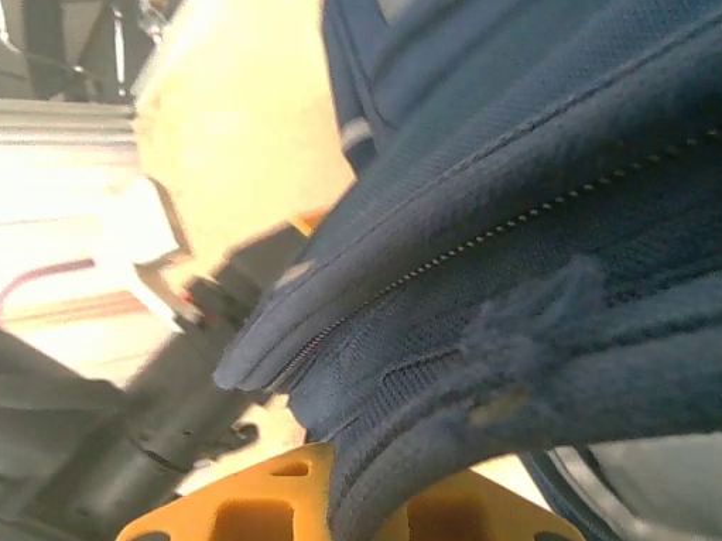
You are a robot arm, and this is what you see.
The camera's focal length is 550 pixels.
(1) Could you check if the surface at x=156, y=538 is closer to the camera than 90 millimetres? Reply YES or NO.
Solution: YES
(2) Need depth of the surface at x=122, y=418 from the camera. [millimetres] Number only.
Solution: 241
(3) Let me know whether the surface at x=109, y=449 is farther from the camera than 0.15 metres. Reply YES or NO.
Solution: YES
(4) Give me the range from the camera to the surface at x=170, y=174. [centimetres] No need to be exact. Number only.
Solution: 63
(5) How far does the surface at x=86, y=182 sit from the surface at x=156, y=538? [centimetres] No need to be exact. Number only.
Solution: 69
